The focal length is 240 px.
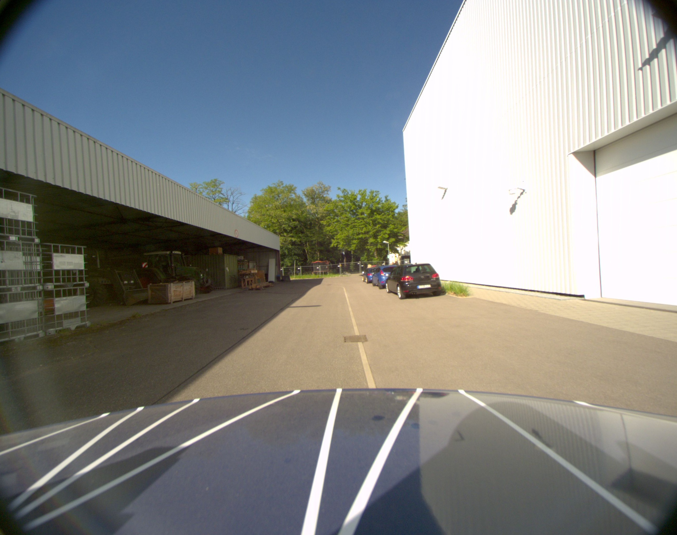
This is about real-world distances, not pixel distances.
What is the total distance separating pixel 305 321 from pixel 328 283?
59.2 feet

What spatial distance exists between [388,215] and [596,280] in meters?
34.8

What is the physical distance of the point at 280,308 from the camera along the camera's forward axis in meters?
9.77

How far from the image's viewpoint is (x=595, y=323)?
526cm

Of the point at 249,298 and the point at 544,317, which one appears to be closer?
the point at 544,317

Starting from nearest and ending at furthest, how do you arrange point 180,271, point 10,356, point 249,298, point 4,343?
point 10,356 → point 4,343 → point 249,298 → point 180,271

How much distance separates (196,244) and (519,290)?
1137 inches

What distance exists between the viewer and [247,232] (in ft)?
62.5

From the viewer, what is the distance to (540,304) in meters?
7.46

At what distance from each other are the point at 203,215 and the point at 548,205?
49.6 feet

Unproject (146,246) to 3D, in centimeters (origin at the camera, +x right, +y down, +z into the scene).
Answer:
(-1878, -225, 2312)

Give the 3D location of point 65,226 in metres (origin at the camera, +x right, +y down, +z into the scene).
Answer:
(-15.98, -2.55, 13.85)

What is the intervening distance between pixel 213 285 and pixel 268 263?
13.4 metres

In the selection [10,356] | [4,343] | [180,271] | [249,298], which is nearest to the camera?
[10,356]

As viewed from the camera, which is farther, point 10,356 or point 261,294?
point 261,294

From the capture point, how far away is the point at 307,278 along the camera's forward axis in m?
37.8

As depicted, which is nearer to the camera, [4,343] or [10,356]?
[10,356]

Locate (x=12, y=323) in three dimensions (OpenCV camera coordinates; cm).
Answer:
(-722, 117, 524)

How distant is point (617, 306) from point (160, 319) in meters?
14.2

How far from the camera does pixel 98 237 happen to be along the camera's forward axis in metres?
17.6

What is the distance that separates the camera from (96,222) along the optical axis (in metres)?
14.2

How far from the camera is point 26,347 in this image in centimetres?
544

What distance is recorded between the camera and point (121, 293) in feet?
38.1
